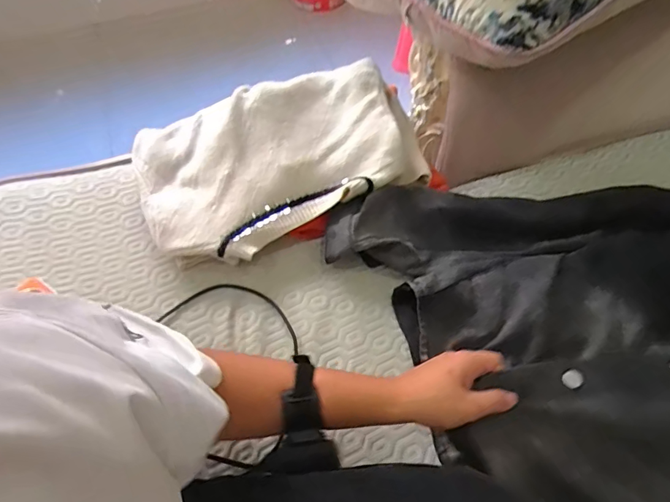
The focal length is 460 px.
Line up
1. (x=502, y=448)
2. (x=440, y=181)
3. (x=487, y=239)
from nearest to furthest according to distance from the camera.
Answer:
(x=502, y=448) < (x=487, y=239) < (x=440, y=181)

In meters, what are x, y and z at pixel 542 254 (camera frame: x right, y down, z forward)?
(0.280, 0.005, 0.606)

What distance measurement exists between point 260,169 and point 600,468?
0.543 meters

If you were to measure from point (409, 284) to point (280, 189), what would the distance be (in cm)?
22.7

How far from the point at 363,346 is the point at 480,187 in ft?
1.155

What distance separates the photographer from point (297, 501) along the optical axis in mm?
395

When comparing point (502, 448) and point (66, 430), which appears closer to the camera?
point (66, 430)

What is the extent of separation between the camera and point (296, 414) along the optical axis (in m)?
0.441

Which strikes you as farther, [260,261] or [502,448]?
[260,261]

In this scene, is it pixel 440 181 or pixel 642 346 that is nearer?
pixel 642 346

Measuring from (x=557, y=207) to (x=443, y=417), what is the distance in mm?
389

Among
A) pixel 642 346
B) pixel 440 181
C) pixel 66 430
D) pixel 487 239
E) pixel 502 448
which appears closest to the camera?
pixel 66 430

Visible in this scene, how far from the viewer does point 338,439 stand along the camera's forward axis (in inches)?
21.30

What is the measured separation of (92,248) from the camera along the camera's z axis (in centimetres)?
68.0

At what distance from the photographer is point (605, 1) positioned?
56.8 cm

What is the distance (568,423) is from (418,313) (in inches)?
7.94

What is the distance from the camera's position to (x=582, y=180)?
0.746 metres

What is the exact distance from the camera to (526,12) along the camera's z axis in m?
0.526

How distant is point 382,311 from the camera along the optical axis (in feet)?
2.029

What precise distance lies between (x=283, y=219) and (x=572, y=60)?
20.96 inches

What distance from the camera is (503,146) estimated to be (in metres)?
0.776

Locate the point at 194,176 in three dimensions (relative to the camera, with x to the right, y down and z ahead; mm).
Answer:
(-208, -111, 681)

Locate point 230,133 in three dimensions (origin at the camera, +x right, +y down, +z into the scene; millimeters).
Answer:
(-156, -176, 689)
